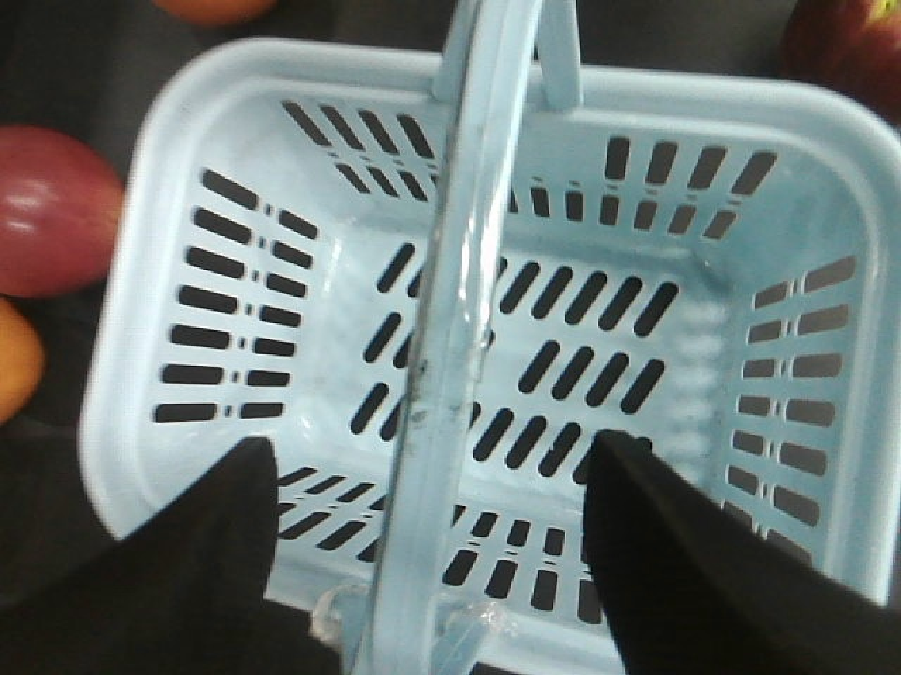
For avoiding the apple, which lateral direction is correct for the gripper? right
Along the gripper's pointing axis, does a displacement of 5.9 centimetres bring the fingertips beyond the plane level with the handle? yes
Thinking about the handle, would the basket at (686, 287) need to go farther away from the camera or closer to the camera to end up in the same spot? closer
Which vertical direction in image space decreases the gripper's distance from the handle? up
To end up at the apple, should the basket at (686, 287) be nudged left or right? left
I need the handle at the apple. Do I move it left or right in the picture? left
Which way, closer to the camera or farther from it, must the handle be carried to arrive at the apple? farther
